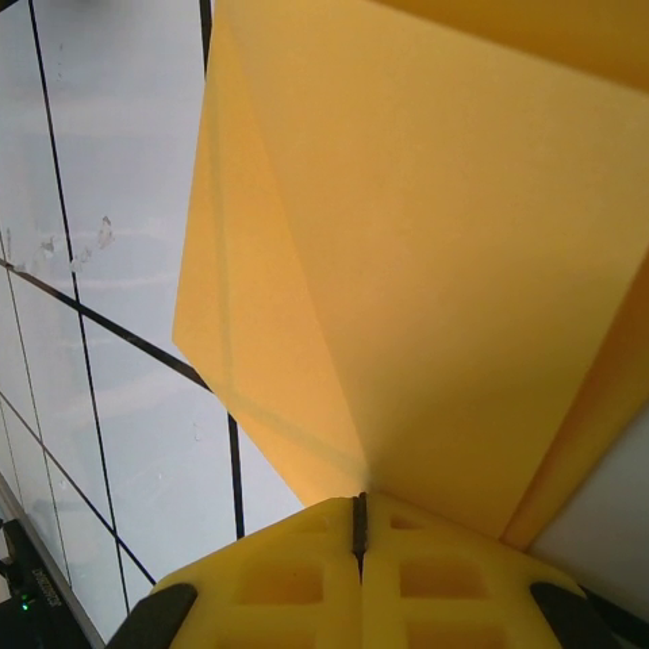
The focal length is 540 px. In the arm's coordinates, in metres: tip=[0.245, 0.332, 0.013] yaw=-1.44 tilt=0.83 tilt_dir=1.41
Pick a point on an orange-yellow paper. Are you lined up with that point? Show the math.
Orange-yellow paper: pixel (429, 206)
Going straight down, the gripper lands at: (371, 521)
Error right in the image ≈ 0.013 m
Error up in the image ≈ 0.055 m
Image right, in the arm's axes = (cos(yaw), sin(yaw)) = (cos(-1.44), sin(-1.44)) = (0.130, -0.991)
Image up, in the arm's axes = (-sin(yaw), cos(yaw)) = (0.991, 0.130)
Move = error right × image right + error up × image up = 0.013 × (0.130, -0.991) + 0.055 × (0.991, 0.130) = (0.056, -0.006) m
New position = tip + move = (0.245, 0.332) + (0.056, -0.006) = (0.301, 0.326) m
Distance to move = √(0.056² + (-0.006)²) = 0.056 m
Lined up (within 0.02 m)? 0.056 ≥ 0.02, so no
